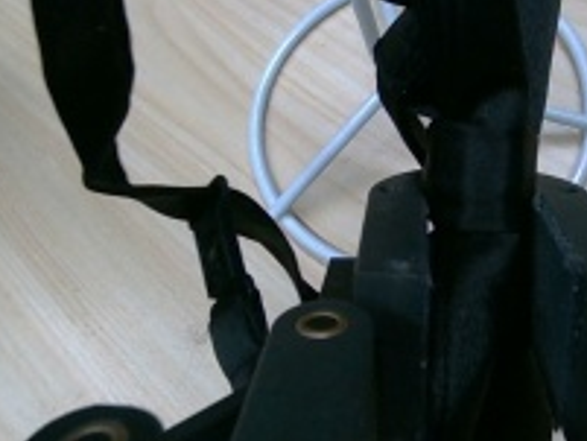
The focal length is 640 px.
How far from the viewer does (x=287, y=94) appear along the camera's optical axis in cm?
26.2

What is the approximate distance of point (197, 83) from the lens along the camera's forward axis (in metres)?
0.279

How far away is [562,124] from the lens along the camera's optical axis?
0.220 metres

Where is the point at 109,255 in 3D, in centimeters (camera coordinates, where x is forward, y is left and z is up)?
(26.3, 6.9, -1.3)

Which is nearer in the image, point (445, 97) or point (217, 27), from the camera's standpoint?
point (445, 97)

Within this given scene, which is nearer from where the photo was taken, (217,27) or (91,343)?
(91,343)

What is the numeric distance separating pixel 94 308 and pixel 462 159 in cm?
20.0

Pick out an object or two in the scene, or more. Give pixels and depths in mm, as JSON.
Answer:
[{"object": "bunched webbing", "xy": [462, 129], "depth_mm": 87}]

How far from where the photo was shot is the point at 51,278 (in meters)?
0.268

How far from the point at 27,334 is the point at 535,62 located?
0.230 meters

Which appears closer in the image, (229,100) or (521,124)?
(521,124)

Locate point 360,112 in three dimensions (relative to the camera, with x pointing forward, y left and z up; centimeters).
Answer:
(22.4, -2.4, 3.8)

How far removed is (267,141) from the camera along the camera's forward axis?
0.846ft

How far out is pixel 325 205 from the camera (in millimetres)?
241

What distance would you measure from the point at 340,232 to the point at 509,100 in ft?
0.500

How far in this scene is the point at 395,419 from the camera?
0.253 ft

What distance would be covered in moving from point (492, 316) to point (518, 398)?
13 mm

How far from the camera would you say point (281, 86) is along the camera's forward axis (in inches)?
10.42
